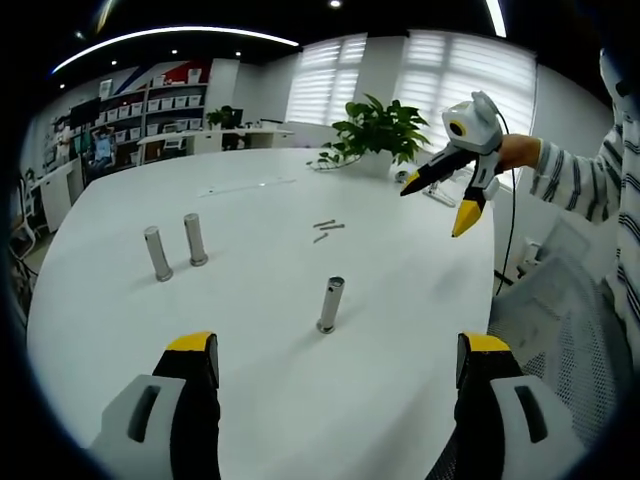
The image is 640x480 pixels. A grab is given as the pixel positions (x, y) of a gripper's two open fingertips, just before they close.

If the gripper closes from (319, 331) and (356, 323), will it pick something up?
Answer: No

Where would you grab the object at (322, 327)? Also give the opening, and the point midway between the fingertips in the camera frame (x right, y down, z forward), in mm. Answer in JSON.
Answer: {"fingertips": [[312, 307], [347, 304]], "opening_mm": 34, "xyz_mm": [-4, 55, 183]}

